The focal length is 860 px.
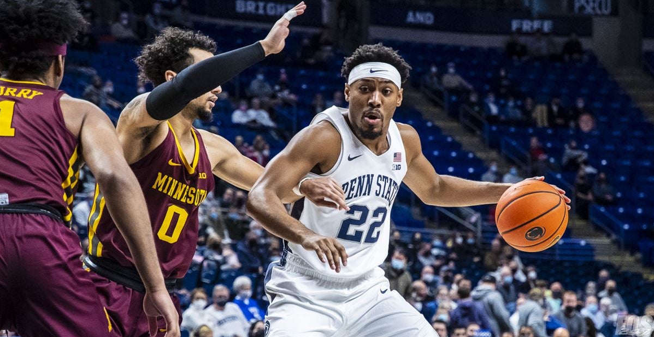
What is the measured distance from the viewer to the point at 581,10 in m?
20.0

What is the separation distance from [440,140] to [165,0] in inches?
272

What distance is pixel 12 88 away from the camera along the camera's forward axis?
10.1 feet

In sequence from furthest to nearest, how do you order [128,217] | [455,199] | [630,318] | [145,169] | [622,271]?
[622,271], [630,318], [455,199], [145,169], [128,217]

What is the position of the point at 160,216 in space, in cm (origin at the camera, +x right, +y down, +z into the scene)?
(-81, 23, 419)

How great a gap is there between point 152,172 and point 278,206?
632 millimetres

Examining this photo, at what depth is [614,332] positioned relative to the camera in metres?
11.1

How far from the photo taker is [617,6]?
2056 centimetres

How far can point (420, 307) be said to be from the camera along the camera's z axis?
10.4 m

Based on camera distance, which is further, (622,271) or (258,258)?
(622,271)

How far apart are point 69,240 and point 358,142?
203 cm

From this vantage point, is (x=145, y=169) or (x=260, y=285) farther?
(x=260, y=285)

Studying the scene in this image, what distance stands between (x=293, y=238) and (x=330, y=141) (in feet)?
2.53

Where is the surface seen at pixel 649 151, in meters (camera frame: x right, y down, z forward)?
(7.08, -0.38, 18.84)

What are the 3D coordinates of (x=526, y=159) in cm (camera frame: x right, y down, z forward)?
(425, -20, 1830)

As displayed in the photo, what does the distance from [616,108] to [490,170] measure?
19.1ft

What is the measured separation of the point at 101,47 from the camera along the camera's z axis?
54.8ft

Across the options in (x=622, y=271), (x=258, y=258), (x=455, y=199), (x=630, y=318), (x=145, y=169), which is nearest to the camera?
(x=145, y=169)

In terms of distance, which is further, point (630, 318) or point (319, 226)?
point (630, 318)

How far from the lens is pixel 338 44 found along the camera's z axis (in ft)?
71.8

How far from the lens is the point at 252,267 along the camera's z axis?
10.4m

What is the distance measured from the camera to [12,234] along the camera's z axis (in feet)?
9.55

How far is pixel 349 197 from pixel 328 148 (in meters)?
0.29
